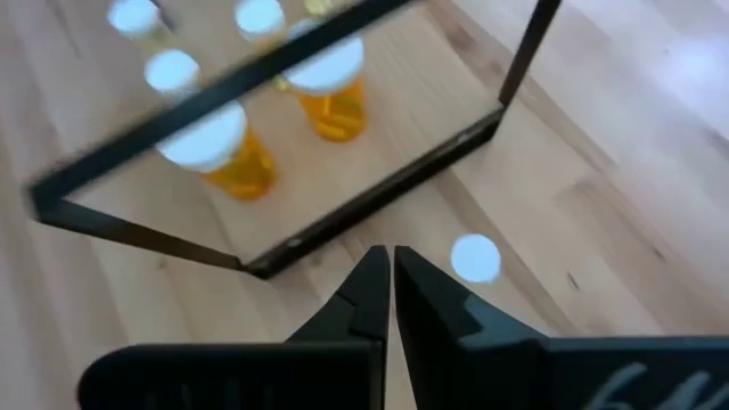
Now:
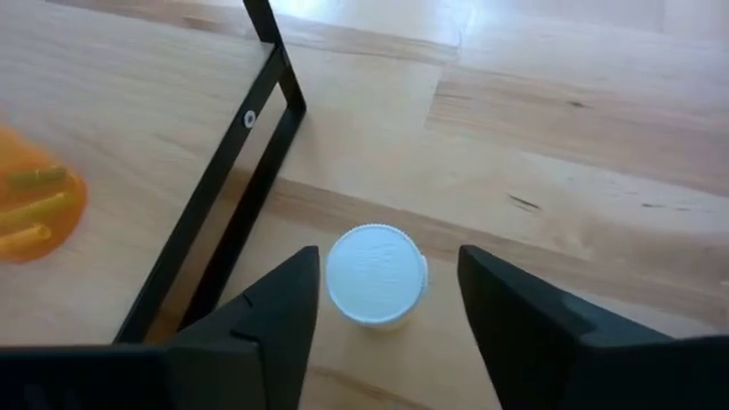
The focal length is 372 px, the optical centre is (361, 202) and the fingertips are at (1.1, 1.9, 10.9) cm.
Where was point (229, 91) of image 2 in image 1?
[461, 115]
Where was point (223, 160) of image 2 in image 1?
[435, 151]
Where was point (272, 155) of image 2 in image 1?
[454, 154]
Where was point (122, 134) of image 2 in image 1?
[395, 103]
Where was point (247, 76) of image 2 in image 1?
[476, 113]
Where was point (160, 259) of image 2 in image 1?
[381, 180]
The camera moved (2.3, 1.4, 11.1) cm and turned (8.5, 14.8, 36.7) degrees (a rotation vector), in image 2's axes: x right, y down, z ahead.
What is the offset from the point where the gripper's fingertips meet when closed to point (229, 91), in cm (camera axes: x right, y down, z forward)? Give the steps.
In image 1: (461, 115)
Lens distortion: small
With the camera's turn undone = (461, 115) rotated by (-8.5, -14.8, -36.7) degrees = (316, 158)
Disparity in x = 316 − 229 = 87 px
Pixels from centre = 316 − 361 = -45 px
Depth = (focal length × move right − pixels from centre × move ahead) ÷ disparity = (372 × 2.3 − (-45) × 11.1) ÷ 87 = (855.6 − (-499.5)) ÷ 87 = 1355.1 ÷ 87 = 15.6 cm
Right of the camera = (x − centre x) × depth ÷ focal length = (229 − 361) × 15.6 ÷ 372 = -5.5 cm
Down from the camera = (y − centre y) × depth ÷ focal length = (91 − 202) × 15.6 ÷ 372 = -4.7 cm
Offset = (right, down, depth) − fingertips = (-5.5, -4.7, 15.6) − (1.1, 1.9, 10.9) = (-6.6, -6.6, 4.7) cm
Would the fingertips close on that exact spot? no
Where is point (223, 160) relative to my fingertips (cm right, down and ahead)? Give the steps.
In image 1: (435, 151)
Lens distortion: small
With the camera's turn undone = (435, 151) rotated by (-8.5, -14.8, -36.7) degrees = (317, 200)
Disparity in x = 317 − 223 = 94 px
Pixels from centre = 317 − 361 = -44 px
Depth = (focal length × move right − pixels from centre × move ahead) ÷ disparity = (372 × 2.3 − (-44) × 11.1) ÷ 94 = (855.6 − (-488.4)) ÷ 94 = 1344 ÷ 94 = 14.3 cm
Right of the camera = (x − centre x) × depth ÷ focal length = (223 − 361) × 14.3 ÷ 372 = -5.3 cm
Down from the camera = (y − centre y) × depth ÷ focal length = (160 − 202) × 14.3 ÷ 372 = -1.6 cm
Offset = (right, down, depth) − fingertips = (-5.3, -1.6, 14.3) − (1.1, 1.9, 10.9) = (-6.4, -3.5, 3.4) cm
Would the fingertips close on that exact spot? no
